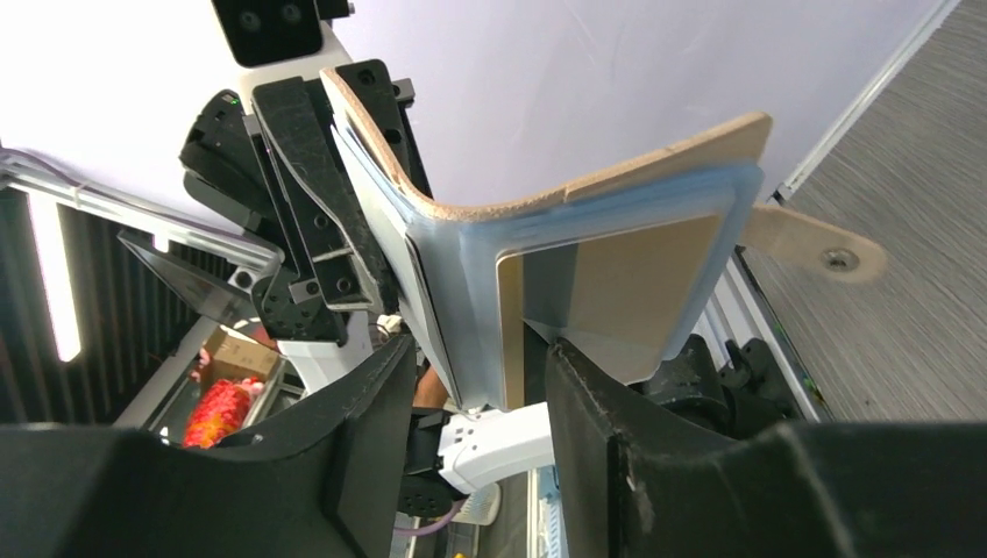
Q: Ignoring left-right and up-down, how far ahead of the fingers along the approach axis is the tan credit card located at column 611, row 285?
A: 7 mm
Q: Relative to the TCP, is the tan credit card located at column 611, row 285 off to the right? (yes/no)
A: yes
